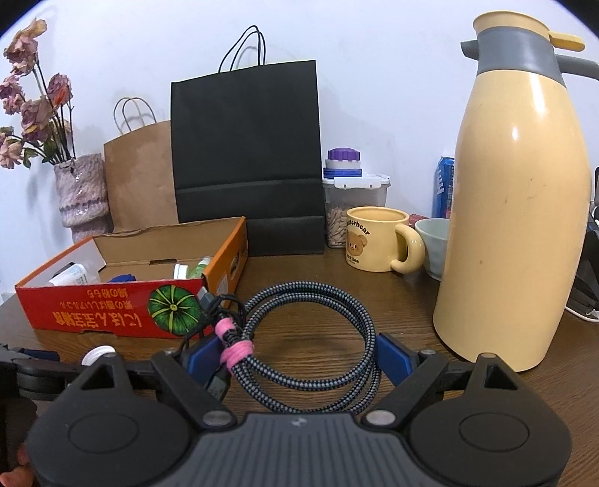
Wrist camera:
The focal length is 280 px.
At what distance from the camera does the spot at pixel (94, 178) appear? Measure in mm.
460 mm

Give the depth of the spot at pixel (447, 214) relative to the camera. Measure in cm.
50.3 cm

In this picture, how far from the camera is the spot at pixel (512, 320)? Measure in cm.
17.2 cm

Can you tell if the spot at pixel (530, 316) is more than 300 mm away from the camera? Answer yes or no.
No

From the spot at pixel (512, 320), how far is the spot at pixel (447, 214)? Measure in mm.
387 mm

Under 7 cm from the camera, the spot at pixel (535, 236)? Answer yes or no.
No

